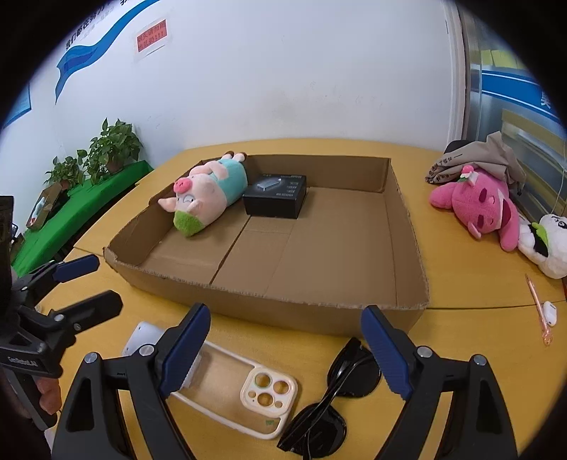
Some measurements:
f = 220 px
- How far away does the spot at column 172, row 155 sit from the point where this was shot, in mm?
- 1079 millimeters
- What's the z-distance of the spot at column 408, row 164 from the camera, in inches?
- 23.6 inches
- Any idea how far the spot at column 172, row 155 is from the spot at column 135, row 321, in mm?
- 1126 millimeters
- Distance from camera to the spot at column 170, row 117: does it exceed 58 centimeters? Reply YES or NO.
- YES
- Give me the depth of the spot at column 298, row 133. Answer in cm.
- 88.3 centimeters
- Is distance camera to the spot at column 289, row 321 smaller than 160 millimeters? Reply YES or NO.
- NO
